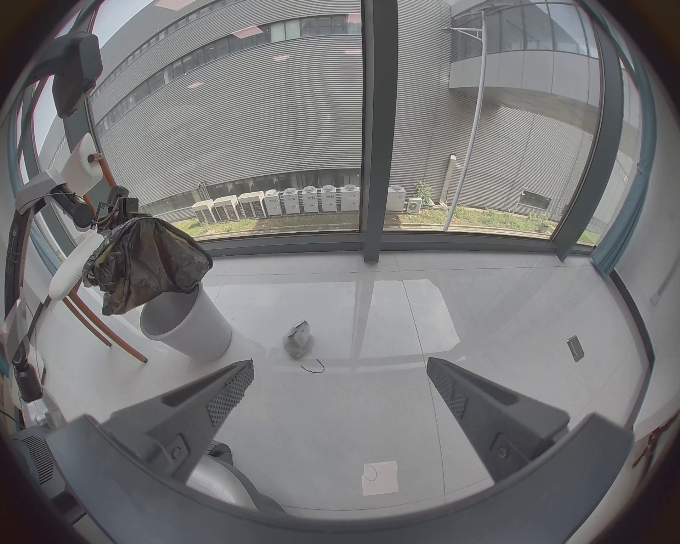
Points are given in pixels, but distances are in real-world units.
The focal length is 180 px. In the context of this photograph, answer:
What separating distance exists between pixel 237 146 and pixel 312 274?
0.62 metres

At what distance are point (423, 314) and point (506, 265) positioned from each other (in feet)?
2.14

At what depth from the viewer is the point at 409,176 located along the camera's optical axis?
71.3 centimetres

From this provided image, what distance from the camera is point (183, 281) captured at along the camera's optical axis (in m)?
0.36

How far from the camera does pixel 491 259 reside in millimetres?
816

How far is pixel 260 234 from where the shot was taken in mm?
886

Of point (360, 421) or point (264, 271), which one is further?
point (264, 271)

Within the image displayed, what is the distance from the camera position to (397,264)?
0.81m

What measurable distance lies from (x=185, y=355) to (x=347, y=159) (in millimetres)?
969

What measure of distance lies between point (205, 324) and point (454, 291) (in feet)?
2.94

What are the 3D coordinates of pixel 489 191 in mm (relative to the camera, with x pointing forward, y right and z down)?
(741, 787, -420)

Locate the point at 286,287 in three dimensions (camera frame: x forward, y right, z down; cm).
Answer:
(73.1, -21.4, 5.9)

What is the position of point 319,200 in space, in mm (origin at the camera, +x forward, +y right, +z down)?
(771, -86, -316)

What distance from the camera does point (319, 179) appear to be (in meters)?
0.71

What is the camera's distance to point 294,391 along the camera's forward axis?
46.6 cm

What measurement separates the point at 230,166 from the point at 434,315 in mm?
1011

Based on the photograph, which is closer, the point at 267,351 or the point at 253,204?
the point at 267,351

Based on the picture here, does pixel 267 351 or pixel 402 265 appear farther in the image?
pixel 402 265

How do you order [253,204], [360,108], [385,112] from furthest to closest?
[253,204] → [360,108] → [385,112]

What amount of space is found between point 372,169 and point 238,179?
0.56m

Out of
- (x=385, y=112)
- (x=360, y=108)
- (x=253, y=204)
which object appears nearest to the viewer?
(x=385, y=112)

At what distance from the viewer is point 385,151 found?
0.49m

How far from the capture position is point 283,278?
2.501 feet
